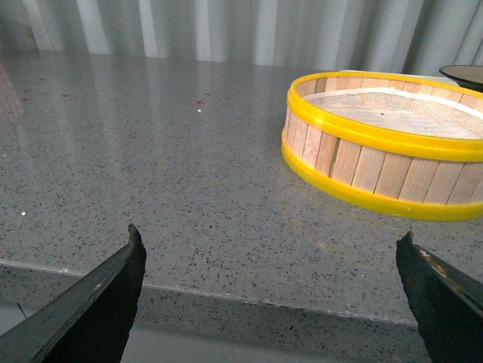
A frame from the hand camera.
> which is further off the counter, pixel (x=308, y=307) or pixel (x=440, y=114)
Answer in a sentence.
Pixel (x=440, y=114) is higher.
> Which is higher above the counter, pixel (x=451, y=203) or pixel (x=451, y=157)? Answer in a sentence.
It's pixel (x=451, y=157).
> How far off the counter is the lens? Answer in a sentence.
It's 14.0 cm up.
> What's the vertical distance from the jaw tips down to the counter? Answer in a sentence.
The drop is 6.9 cm.
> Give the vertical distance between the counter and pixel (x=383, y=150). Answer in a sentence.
It's 5.3 cm up.
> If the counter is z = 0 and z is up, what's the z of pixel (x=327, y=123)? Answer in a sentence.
It's 6.0 cm up.
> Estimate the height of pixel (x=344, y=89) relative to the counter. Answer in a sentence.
Its height is 4.6 cm.
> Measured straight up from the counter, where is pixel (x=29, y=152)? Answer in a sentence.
Its height is 0.0 cm.
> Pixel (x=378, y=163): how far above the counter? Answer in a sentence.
Its height is 4.1 cm.
